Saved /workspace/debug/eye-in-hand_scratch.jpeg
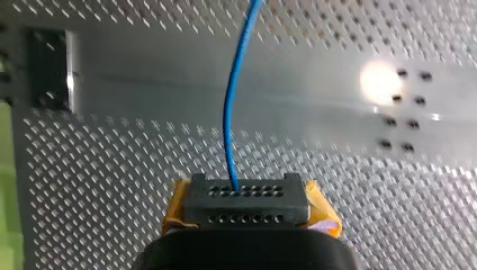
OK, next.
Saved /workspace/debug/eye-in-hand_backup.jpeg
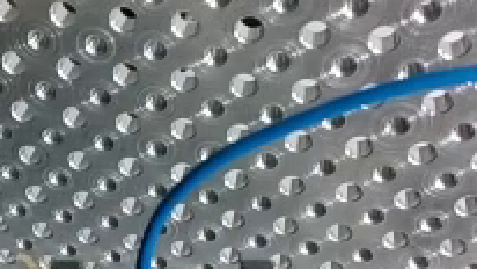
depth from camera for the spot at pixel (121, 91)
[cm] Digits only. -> 24.0
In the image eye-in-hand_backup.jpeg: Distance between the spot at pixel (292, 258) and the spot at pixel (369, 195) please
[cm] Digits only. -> 4.2
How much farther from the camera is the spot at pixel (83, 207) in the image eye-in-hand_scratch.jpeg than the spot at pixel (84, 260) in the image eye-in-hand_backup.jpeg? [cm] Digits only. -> 19.5
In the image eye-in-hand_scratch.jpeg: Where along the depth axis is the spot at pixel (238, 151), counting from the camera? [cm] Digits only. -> 45.8
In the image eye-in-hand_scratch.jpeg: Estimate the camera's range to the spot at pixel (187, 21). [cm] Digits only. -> 41.4
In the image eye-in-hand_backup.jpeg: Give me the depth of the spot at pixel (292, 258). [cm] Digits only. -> 27.7
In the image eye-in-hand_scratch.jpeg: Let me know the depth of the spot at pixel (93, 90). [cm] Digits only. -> 44.1
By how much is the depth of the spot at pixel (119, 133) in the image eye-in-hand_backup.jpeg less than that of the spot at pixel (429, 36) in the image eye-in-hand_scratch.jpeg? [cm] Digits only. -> 16.0
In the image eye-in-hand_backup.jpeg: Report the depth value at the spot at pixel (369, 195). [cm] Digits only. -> 25.5
